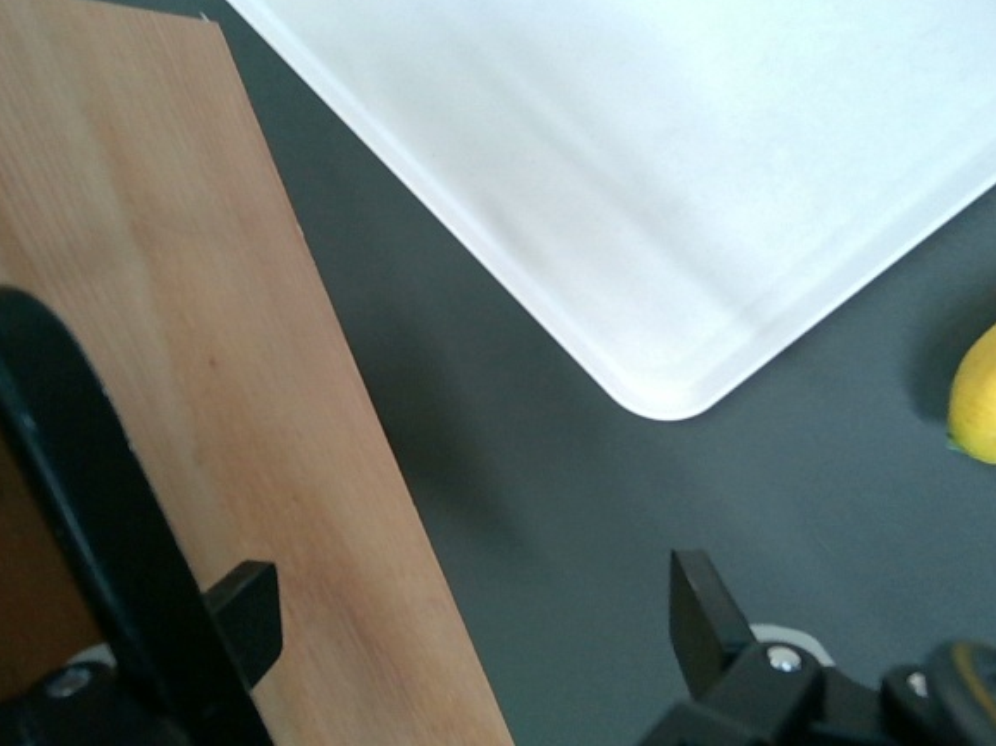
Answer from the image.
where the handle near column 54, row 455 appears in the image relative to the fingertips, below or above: above
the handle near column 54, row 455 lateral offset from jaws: left: 4.8 cm
